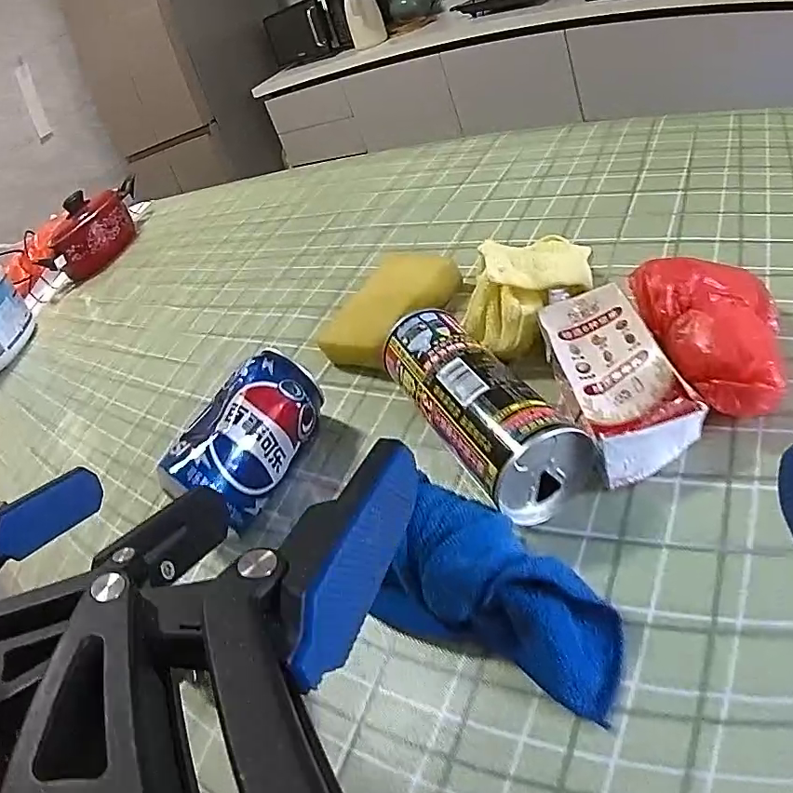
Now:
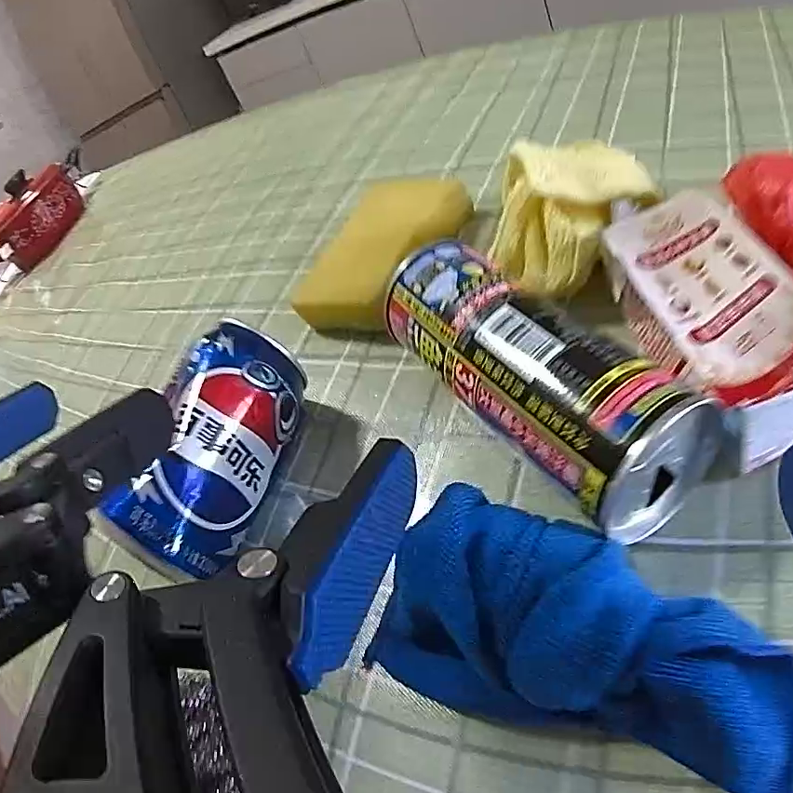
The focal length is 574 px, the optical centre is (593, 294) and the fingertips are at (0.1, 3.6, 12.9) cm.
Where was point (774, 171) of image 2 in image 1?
[663, 273]
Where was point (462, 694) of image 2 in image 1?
[397, 614]
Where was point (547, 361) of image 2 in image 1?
[476, 395]
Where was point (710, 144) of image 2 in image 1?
[654, 239]
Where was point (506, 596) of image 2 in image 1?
[425, 539]
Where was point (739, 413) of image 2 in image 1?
[601, 443]
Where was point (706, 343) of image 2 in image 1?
[596, 395]
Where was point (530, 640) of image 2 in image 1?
[435, 565]
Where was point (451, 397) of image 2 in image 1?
[422, 418]
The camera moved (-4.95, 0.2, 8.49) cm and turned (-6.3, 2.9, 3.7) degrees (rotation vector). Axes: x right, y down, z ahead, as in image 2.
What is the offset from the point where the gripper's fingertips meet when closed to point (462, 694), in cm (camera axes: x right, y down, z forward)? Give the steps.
Same point in image 1: (397, 614)
Lens distortion: large, but it has little effect on this depth
Without the rotation = (397, 614) rotated by (6.3, -2.9, -3.7) degrees = (394, 553)
Shift in y = 553 - 694 = -141 px
Pixels from centre = 553 - 294 = 259 px
Depth = (focal length × move down - pixels from centre × move ahead) / shift = (574 × 0.2 - 259 × 8.49) / (-141) = (114.8 - 2198.91) / (-141) = -2084.11 / (-141) = 14.8 cm
Right of the camera ≈ -4.2 cm
Down from the camera ≈ 12.9 cm
From the fingertips = (right, down, depth) - fingertips = (-4.2, 12.9, 14.8) - (0.1, 3.6, 12.9) = (-4.3, 9.3, 1.9) cm
Between the fingers? no
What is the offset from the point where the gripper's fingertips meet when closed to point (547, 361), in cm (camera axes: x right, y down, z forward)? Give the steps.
Same point in image 1: (476, 395)
Lens distortion: small
Without the rotation = (476, 395) rotated by (6.3, -2.9, -3.7) degrees = (452, 340)
Shift in x = 452 - 547 = -95 px
Pixels from centre = 452 - 593 = -141 px
Depth = (focal length × move right - pixels from centre × move ahead) / shift = (574 × (-4.95) - (-141) × 8.49) / (-95) = (-2841.3 - (-1197.09)) / (-95) = -1644.21 / (-95) = 17.3 cm
Right of the camera = (x - centre x) × depth / focal length = (547 - 593) × 17.3 / 574 = -1.4 cm
Down from the camera = (y - centre y) × depth / focal length = (361 - 294) × 17.3 / 574 = 2.0 cm
From the fingertips = (right, down, depth) - fingertips = (-1.4, 2.0, 17.3) - (0.1, 3.6, 12.9) = (-1.5, -1.6, 4.4) cm
Between the fingers? no
